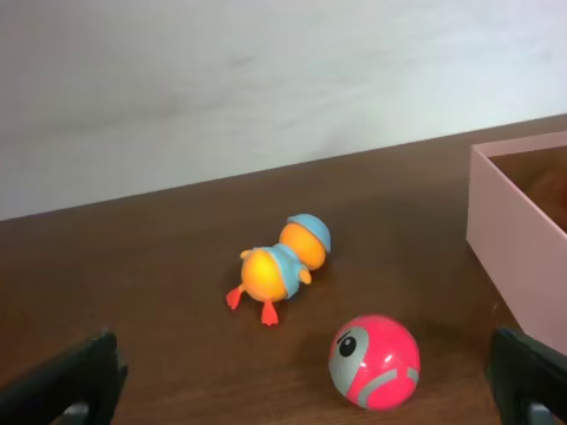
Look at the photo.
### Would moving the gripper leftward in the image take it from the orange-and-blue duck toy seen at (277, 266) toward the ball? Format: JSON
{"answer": "no"}

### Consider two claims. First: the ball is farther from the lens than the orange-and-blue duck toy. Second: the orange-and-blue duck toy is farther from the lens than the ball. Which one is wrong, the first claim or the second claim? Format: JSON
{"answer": "the first claim"}

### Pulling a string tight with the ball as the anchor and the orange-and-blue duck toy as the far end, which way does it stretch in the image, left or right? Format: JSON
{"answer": "left"}

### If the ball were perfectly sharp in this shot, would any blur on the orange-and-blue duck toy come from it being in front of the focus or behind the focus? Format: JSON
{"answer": "behind the focus"}

